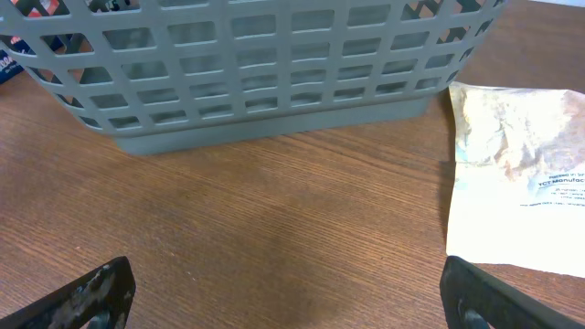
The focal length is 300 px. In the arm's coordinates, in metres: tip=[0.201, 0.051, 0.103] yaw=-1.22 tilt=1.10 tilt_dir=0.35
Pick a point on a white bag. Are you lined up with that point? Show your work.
White bag: pixel (516, 174)
Going straight down, the gripper lands: below the picture
Offset right in the picture ≈ 0.172 m
Offset up in the picture ≈ 0.102 m
Picture right, in the arm's axes = (cos(yaw), sin(yaw)) = (cos(-1.22), sin(-1.22)) = (0.344, -0.939)
Picture up, in the arm's axes = (-sin(yaw), cos(yaw)) = (0.939, 0.344)
Move = offset right · picture right + offset up · picture up = 0.172 · (0.344, -0.939) + 0.102 · (0.939, 0.344) = (0.155, -0.126) m
New position = tip + move = (0.201, 0.051) + (0.155, -0.126) = (0.356, -0.075) m
Length of the move = √(0.155² + (-0.126)²) = 0.200 m
Lined up (within 0.02 m)? 0.200 ≥ 0.02, so no
